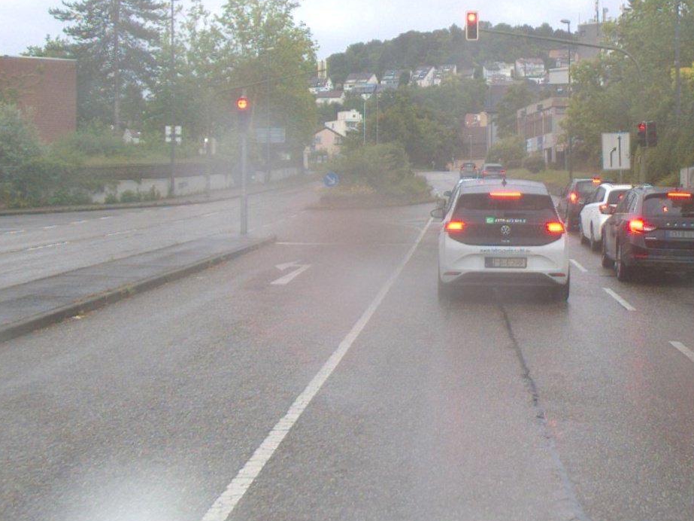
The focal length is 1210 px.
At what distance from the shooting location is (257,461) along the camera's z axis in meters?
7.01

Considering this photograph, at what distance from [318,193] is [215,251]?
89.9 feet

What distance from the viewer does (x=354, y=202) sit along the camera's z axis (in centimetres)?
4933

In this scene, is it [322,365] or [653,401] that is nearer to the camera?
[653,401]

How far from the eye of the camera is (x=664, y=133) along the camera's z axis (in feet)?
149

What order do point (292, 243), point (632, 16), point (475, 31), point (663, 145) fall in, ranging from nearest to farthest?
point (292, 243) < point (475, 31) < point (663, 145) < point (632, 16)

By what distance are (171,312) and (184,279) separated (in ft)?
14.2

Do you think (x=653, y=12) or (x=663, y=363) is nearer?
(x=663, y=363)

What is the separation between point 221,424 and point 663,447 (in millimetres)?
2833

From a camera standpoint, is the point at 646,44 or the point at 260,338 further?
the point at 646,44

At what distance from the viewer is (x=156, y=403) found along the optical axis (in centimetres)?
888

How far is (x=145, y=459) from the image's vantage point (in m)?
7.14

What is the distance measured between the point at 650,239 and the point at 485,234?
13.1ft

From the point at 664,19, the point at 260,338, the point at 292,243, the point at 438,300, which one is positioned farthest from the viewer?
the point at 664,19

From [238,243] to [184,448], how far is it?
19022mm

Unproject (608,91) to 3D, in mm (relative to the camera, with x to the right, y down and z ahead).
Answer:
(13348, -8226, 60913)

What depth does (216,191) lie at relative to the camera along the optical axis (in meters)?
75.7

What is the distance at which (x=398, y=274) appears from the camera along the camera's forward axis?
20.1 meters

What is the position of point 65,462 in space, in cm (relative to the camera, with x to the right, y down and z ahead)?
(-153, 106, 701)

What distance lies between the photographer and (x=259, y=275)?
20.2 metres

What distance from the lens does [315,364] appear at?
1067 centimetres

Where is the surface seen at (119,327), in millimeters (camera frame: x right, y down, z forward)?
(-2392, 666, 13350)

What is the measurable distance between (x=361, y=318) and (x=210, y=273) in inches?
254
